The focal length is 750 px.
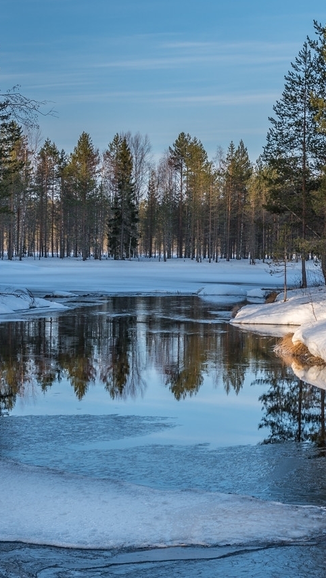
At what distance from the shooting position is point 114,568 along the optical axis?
5402 mm

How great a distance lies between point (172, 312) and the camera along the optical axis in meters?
32.1

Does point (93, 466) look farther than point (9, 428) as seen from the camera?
No

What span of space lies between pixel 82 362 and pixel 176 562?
37.6 ft

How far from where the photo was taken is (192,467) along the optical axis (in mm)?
8212

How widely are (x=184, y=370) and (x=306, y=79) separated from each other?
28513 mm

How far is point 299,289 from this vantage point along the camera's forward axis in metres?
39.3

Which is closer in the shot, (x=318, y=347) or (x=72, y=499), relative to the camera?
(x=72, y=499)

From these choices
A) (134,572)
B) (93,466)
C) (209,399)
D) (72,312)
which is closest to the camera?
(134,572)

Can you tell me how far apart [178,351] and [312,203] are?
20.6 meters

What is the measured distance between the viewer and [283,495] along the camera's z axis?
7.25m

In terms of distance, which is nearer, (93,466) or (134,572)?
(134,572)

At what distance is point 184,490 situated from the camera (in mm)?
7271

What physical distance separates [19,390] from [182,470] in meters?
5.66

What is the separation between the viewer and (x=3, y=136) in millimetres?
46844

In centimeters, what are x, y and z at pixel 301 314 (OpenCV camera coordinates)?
(471, 88, 2559)

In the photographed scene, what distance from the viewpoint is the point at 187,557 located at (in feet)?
18.5

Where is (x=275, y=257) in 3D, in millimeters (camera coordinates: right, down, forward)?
(5512, -1535, 37035)

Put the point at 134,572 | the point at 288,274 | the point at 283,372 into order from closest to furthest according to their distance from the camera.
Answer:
the point at 134,572 → the point at 283,372 → the point at 288,274

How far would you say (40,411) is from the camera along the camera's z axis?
1122 centimetres

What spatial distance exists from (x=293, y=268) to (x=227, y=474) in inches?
2213

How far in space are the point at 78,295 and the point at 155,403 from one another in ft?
107

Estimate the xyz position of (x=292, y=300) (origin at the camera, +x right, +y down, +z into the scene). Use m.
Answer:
(5.20, 0.47, 30.25)
